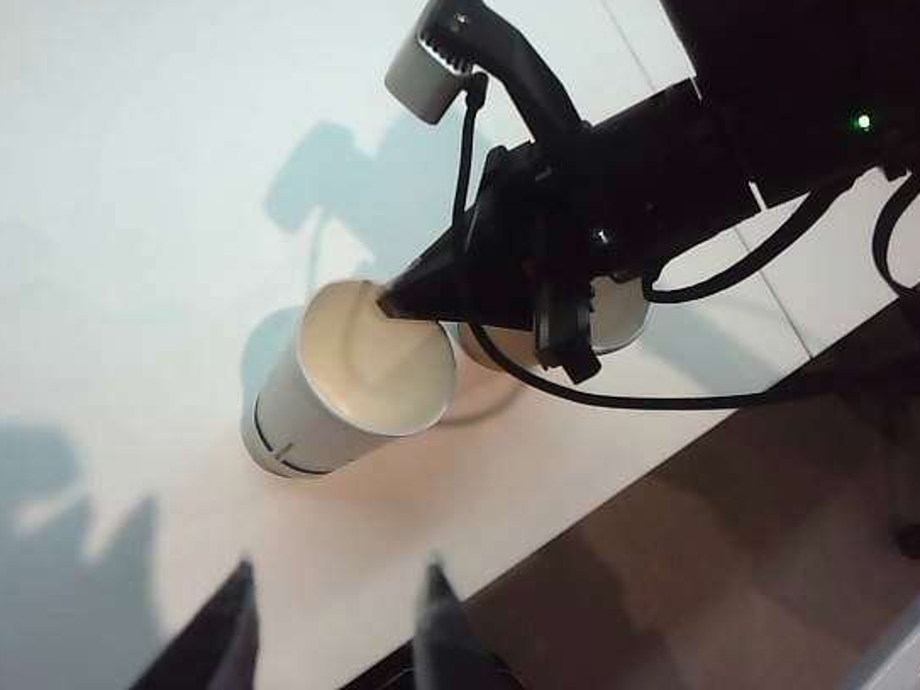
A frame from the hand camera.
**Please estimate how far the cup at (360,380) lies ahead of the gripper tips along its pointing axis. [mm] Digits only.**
218

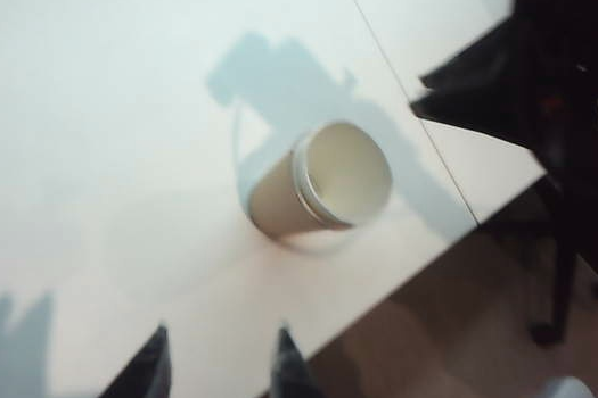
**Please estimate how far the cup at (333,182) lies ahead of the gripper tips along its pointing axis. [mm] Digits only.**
278

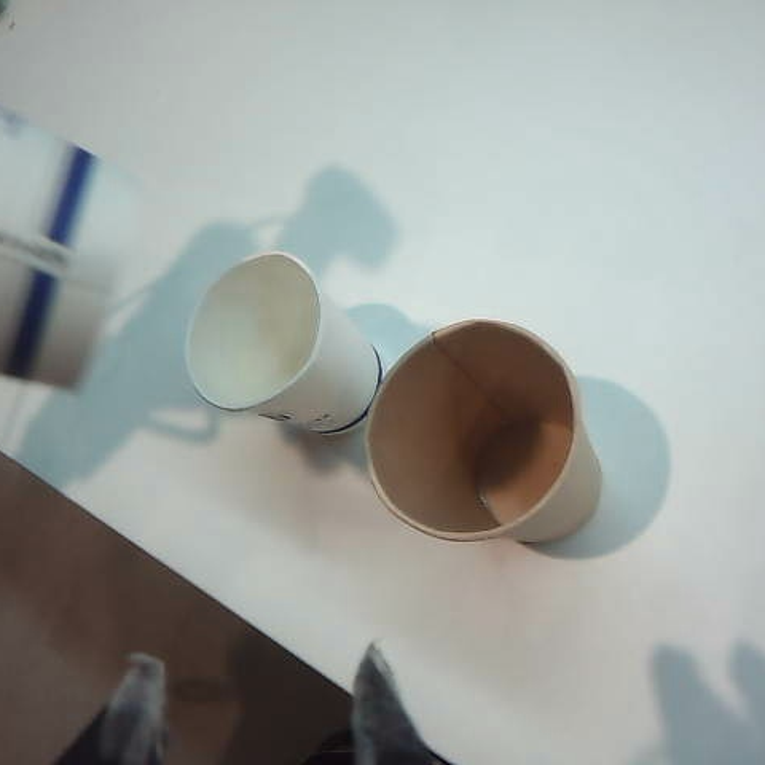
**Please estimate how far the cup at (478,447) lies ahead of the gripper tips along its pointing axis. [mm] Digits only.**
202

